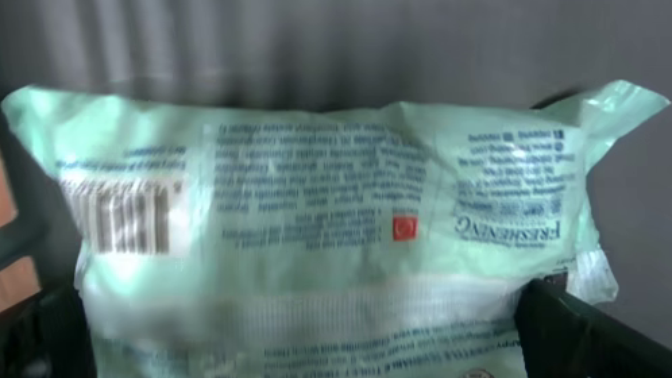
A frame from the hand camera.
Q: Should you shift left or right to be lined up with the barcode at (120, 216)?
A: I'm going with left.
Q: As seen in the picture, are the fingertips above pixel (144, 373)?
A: Yes.
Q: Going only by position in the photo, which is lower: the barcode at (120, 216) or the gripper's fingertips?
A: In the photo, the gripper's fingertips appear lower than the barcode at (120, 216).
